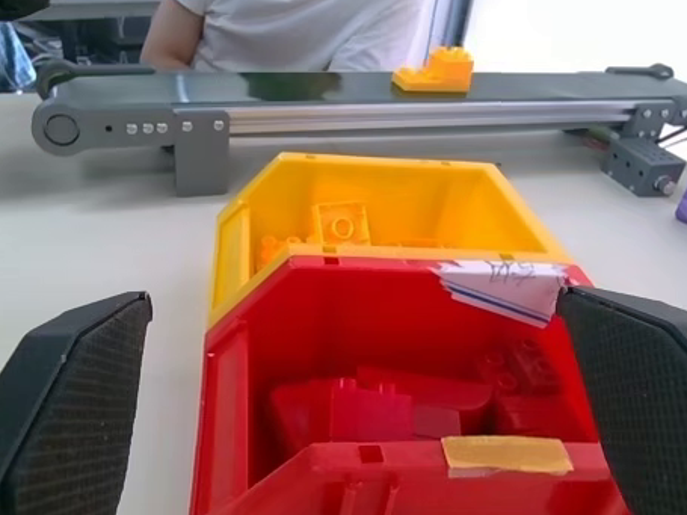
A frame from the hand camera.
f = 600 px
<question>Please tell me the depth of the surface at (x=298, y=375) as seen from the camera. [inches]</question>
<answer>11.1 inches</answer>
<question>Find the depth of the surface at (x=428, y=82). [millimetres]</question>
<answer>555 millimetres</answer>
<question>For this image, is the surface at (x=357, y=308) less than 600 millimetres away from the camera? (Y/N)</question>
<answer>Y</answer>
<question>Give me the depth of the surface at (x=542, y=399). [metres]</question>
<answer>0.268 metres</answer>
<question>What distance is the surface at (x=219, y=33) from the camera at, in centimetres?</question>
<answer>93.7 centimetres</answer>
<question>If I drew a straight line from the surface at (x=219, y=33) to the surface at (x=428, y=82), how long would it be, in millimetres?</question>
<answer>507 millimetres</answer>
